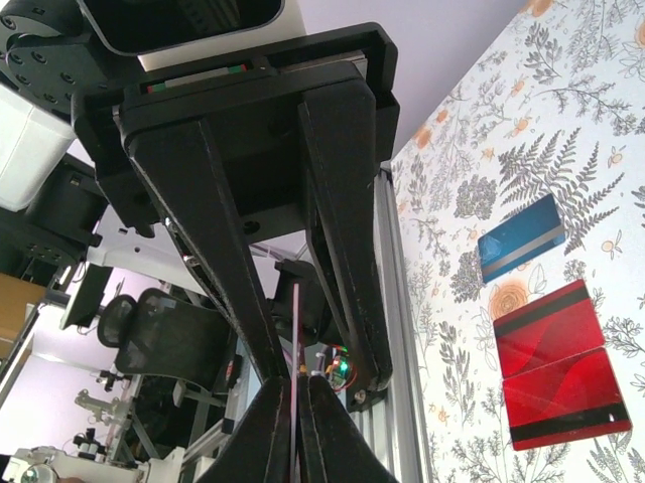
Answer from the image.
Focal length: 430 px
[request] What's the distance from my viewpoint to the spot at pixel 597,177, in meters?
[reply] Roughly 0.355m.
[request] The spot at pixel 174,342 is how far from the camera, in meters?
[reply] Roughly 2.032m.
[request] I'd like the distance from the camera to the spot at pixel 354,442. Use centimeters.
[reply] Roughly 6.3cm.
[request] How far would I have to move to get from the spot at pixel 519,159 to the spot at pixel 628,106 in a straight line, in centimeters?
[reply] Roughly 10.0cm.
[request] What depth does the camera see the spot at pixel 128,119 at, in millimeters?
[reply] Roughly 114mm.
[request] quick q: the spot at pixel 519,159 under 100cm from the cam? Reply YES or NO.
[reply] YES.
